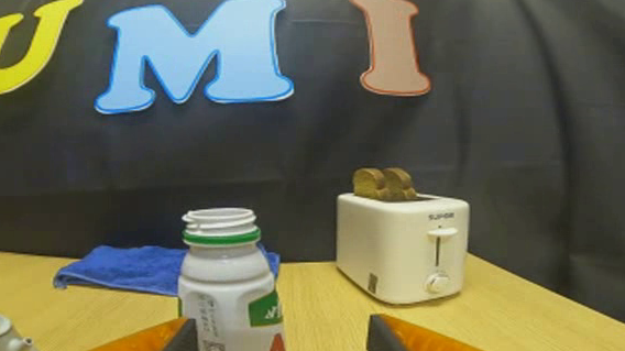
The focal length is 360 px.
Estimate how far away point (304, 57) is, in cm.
56.9
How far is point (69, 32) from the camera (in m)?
0.57
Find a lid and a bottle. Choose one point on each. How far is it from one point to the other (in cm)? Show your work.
Lid: pixel (217, 227), depth ≈ 17.4 cm
Bottle: pixel (231, 306), depth ≈ 17.5 cm
Offset across the image ≈ 4.5 cm
Depth offset = 17.5 - 17.4 = 0.1 cm
Straight-line distance = √(offset across the image² + depth offset²) = √(4.5² + 0.1²) = 4.5 cm
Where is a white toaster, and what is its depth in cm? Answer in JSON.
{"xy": [403, 238], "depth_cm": 36.9}
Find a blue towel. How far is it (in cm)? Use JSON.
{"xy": [119, 267], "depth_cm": 50.1}
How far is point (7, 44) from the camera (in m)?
0.58
